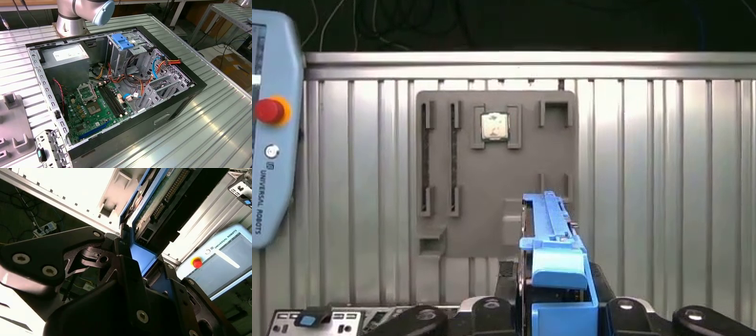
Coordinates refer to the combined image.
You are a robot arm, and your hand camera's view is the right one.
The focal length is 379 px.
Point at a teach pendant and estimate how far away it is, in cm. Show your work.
Location: (254, 136)
Edges: (264, 10), (264, 246)
Span in pixels = 246 - 10 = 236 px
Physical span ~ 29.3 cm
Distance = focal length * physical span / span in pixels = 379 * 29.3 / 236 = 47.1 cm
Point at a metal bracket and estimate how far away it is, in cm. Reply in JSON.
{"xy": [319, 322], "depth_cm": 36.9}
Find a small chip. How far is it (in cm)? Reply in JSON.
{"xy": [496, 126], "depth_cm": 48.2}
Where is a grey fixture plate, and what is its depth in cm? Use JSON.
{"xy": [464, 176], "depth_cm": 49.3}
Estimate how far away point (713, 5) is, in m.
1.35
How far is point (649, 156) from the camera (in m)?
0.51
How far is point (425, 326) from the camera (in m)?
0.10
